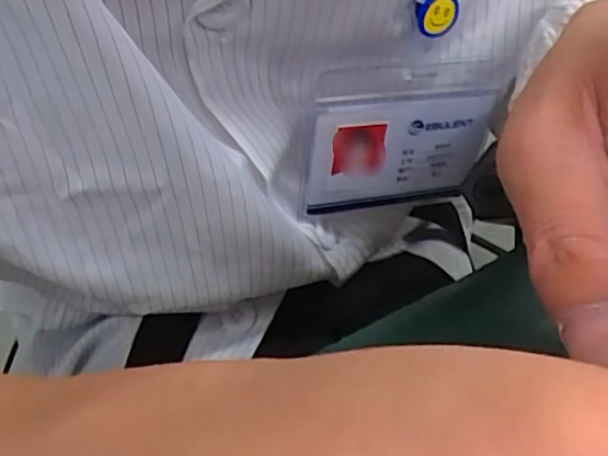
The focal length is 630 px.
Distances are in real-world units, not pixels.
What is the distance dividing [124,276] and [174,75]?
0.089 meters

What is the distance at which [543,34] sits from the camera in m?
0.238

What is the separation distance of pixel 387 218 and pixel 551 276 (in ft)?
0.843

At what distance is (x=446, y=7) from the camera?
10.08 inches

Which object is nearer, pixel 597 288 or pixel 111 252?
pixel 597 288

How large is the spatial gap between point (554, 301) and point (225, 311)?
0.265 meters

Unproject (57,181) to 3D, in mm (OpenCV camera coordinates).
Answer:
(-91, -17, 231)

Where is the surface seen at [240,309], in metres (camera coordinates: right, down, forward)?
(-0.038, 0.049, 0.378)

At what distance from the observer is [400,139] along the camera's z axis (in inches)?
11.93

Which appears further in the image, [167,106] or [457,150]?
[457,150]

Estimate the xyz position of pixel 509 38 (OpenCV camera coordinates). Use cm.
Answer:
(9.4, -8.6, 28.7)

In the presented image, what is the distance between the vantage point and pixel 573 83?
0.486ft

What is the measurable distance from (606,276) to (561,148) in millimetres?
33

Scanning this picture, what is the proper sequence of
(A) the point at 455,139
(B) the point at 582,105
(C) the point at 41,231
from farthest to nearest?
(A) the point at 455,139 → (C) the point at 41,231 → (B) the point at 582,105

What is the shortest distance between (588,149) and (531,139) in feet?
0.041

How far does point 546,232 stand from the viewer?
0.137m

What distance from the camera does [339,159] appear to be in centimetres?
29.8

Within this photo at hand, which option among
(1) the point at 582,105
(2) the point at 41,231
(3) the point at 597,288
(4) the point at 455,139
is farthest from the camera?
(4) the point at 455,139

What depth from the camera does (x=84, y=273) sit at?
0.855 feet

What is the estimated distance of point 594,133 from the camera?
14.3cm

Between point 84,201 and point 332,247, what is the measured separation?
144 millimetres

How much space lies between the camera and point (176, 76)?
0.254m

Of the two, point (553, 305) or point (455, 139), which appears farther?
point (455, 139)
